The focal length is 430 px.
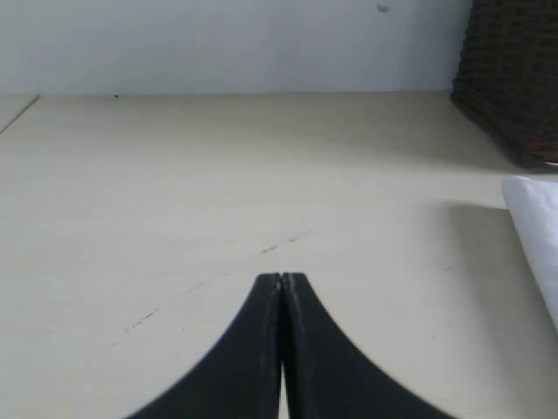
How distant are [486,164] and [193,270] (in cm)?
35.2

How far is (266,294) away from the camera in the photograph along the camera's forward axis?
10.1 cm

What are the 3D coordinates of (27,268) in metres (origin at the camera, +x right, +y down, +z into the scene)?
(-0.210, 0.066, 0.364)

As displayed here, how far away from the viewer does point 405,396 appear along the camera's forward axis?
6.3 centimetres

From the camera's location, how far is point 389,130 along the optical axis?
568 millimetres

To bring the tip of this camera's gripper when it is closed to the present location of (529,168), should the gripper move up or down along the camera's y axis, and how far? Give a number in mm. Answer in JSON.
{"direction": "up", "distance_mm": 56}

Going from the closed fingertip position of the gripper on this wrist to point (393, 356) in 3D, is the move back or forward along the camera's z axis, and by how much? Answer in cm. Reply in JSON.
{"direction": "forward", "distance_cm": 17.6}

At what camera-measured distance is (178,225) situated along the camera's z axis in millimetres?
410

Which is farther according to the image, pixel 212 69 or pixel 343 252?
pixel 212 69

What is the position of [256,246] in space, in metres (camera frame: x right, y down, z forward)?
(-0.019, 0.051, 0.385)

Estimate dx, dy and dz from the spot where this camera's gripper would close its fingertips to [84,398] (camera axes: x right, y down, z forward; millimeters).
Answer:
(-123, 99, 153)

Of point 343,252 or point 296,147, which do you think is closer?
point 343,252

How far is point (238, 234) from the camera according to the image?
1.309 feet

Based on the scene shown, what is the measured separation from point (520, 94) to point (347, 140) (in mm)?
197

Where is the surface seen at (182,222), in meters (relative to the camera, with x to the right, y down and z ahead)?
(-0.091, 0.031, 0.413)

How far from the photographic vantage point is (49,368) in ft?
0.950

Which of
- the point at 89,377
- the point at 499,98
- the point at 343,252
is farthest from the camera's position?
the point at 499,98

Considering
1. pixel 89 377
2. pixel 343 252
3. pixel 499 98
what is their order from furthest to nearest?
1. pixel 499 98
2. pixel 343 252
3. pixel 89 377

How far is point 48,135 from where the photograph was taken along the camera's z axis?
55.6 cm

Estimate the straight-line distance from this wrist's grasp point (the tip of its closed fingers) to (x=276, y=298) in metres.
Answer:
0.022

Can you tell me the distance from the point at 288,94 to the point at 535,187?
0.383 metres

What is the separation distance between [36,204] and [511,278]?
1.461ft

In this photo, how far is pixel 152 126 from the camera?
579mm

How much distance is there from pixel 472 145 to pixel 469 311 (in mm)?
270

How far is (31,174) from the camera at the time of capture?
482 millimetres

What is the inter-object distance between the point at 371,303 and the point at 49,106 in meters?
0.542
